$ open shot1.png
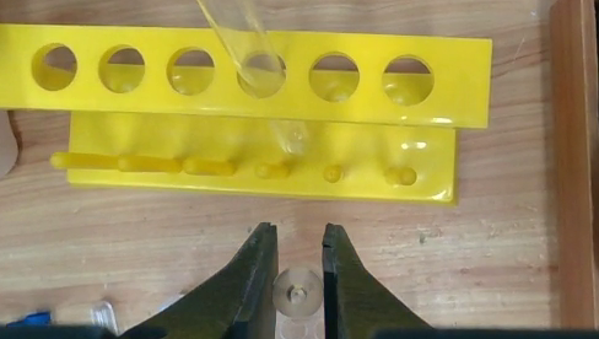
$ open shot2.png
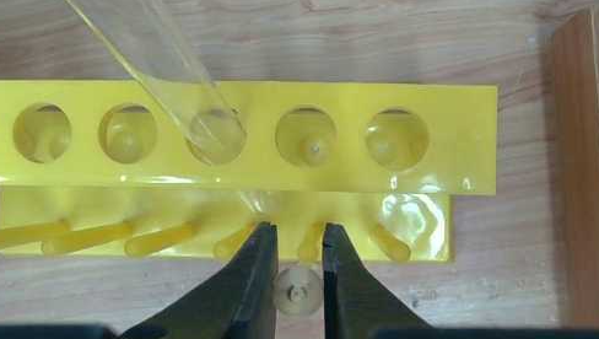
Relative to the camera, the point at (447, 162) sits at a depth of 7.0 in.
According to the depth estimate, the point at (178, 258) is 11.0 in from the camera.
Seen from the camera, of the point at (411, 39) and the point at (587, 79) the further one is the point at (411, 39).
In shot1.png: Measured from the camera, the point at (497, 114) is 12.1 in away.
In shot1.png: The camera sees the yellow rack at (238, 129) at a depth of 12.2 in.
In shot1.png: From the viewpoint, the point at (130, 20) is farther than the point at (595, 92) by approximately 3.1 in.
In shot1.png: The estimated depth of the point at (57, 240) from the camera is 13.3 in.
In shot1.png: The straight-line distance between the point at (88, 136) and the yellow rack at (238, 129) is 3.6 in.
